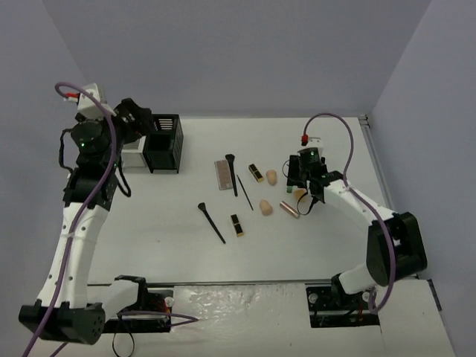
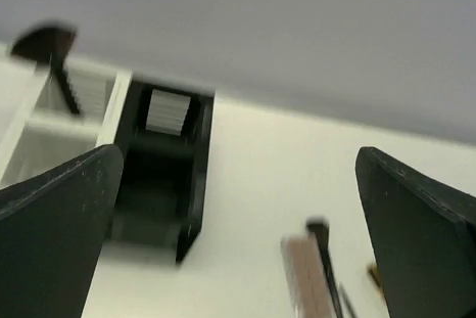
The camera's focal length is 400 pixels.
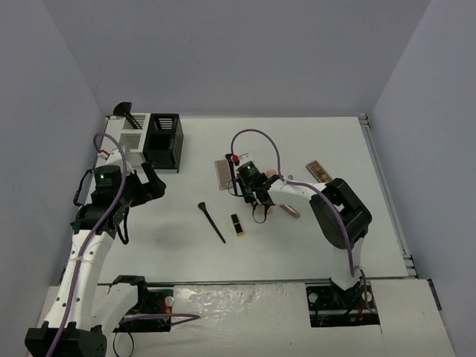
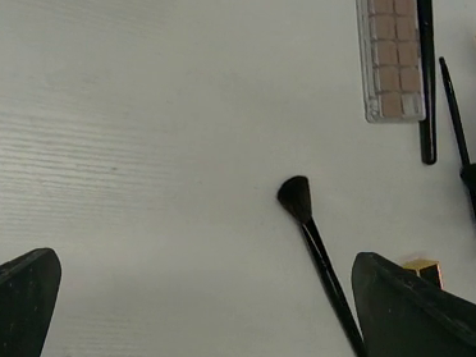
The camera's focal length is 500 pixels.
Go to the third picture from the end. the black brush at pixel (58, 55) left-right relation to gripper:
Left.
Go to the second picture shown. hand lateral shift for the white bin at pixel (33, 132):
Left 235 millimetres.
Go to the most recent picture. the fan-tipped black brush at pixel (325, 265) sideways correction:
Right 80 millimetres.
